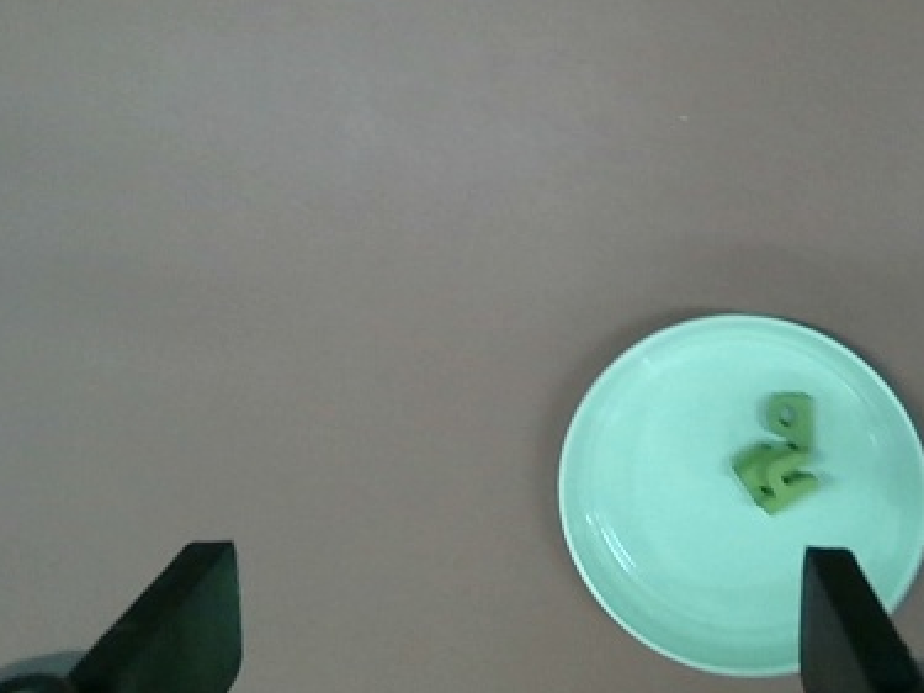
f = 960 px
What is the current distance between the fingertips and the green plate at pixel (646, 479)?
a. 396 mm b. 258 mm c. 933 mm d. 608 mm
a

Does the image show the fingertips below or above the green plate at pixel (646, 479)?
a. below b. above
a

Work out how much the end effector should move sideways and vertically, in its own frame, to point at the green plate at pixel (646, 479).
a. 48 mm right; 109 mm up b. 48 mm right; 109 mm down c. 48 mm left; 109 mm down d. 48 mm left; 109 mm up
b

